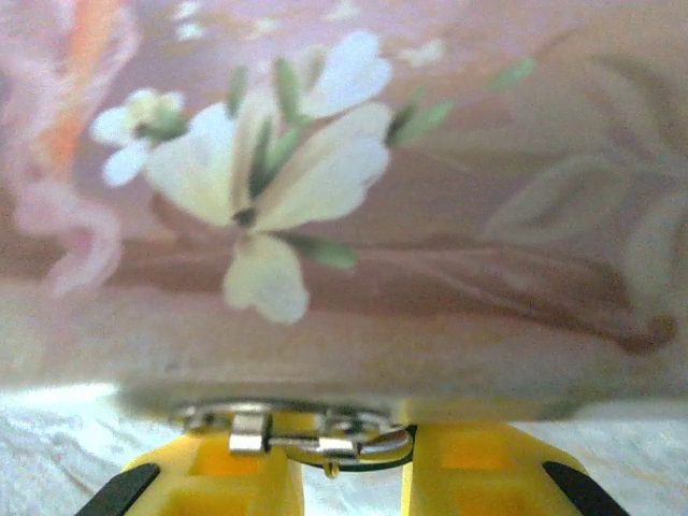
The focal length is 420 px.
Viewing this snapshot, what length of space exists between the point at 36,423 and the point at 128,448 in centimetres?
4.9

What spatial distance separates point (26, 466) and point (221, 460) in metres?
0.182

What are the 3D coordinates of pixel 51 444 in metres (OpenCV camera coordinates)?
(-0.132, 0.083, 0.186)

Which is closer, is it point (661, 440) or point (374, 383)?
point (374, 383)

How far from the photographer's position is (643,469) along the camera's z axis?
0.449 feet

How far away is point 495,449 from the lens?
0.226 ft

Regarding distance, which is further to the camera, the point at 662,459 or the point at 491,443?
the point at 662,459

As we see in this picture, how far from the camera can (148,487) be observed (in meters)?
0.062

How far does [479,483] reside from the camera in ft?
0.203

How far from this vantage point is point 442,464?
6.7 cm

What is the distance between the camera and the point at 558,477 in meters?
0.062

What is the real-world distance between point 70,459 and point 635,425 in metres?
0.225

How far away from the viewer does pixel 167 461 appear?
6.7cm

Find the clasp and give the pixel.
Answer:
(285, 435)

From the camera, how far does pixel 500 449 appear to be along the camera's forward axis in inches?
2.70

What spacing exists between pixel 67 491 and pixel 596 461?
213 millimetres

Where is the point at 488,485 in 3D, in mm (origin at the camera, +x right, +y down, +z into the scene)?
(21, 33, 61)
